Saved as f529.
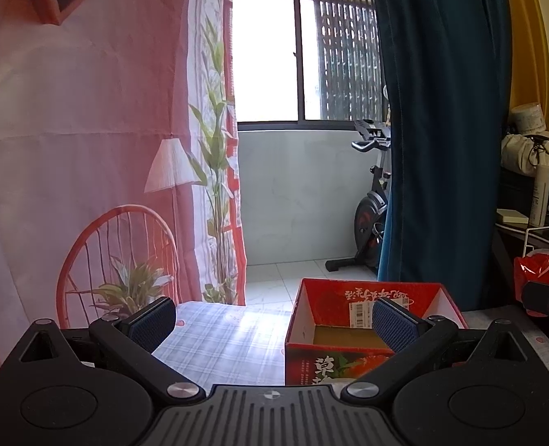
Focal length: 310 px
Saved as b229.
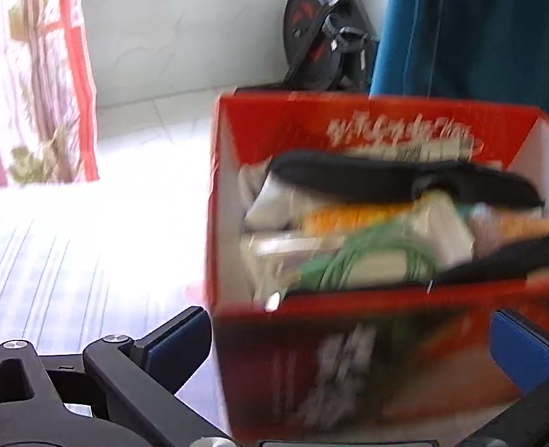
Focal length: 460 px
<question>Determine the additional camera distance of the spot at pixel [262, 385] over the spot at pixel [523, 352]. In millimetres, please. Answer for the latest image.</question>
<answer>Approximately 114 mm</answer>
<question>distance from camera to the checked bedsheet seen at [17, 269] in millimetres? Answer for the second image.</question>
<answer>Approximately 371 mm</answer>
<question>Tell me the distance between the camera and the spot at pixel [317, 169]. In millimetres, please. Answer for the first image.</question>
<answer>Approximately 2204 mm</answer>
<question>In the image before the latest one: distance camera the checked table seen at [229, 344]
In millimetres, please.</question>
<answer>Approximately 600 mm</answer>
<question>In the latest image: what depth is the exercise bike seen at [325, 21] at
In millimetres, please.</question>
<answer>Approximately 1444 mm</answer>
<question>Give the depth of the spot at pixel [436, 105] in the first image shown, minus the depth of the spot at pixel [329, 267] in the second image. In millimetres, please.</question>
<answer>293 mm</answer>
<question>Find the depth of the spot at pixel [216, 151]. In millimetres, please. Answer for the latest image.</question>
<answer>Approximately 292 mm</answer>
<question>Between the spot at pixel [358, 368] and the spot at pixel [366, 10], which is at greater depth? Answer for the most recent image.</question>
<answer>The spot at pixel [366, 10]</answer>
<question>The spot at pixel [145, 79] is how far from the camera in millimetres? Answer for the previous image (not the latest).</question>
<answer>Approximately 562 mm</answer>
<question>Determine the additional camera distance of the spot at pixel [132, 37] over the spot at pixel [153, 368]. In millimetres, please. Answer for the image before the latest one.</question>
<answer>Approximately 422 mm</answer>
